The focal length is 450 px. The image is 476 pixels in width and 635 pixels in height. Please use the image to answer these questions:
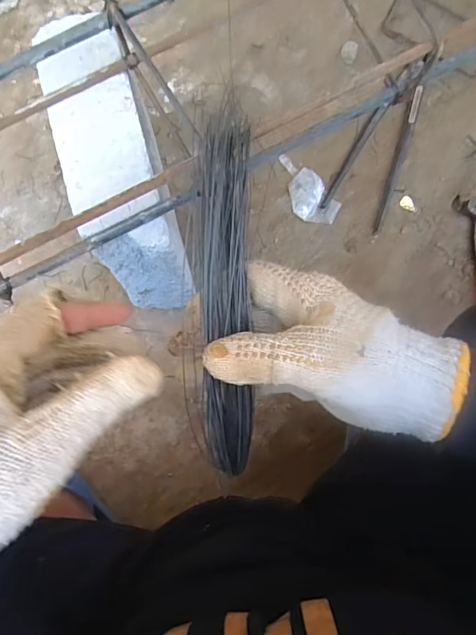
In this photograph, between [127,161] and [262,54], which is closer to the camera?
[127,161]

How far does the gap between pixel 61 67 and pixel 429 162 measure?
45.3 centimetres

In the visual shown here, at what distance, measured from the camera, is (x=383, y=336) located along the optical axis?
220 millimetres

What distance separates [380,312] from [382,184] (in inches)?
15.88

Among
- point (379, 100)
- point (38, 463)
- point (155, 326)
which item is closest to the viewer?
point (38, 463)

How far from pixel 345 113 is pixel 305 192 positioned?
204 mm

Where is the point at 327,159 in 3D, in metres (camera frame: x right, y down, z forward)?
(0.115, -0.203, 0.582)

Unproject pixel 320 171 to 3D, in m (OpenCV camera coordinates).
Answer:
(0.106, -0.188, 0.581)

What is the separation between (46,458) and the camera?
18.3 centimetres

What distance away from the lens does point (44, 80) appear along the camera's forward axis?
38.6 cm

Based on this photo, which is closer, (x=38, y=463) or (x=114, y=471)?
(x=38, y=463)

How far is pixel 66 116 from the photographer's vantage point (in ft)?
1.253

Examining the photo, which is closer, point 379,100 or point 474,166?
point 379,100

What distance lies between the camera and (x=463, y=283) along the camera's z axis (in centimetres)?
57.7

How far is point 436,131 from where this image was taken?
59.6 cm

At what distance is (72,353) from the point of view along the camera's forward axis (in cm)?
23.8

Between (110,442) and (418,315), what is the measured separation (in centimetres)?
42.1

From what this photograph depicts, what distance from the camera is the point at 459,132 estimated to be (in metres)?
0.593

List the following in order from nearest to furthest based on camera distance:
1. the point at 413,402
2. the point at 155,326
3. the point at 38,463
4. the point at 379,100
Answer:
the point at 38,463 < the point at 413,402 < the point at 379,100 < the point at 155,326

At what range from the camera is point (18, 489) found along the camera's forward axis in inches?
6.99

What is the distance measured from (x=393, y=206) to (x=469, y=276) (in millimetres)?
131

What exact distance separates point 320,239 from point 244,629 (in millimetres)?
450

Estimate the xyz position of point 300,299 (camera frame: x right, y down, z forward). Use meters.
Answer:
(0.034, -0.010, 0.248)
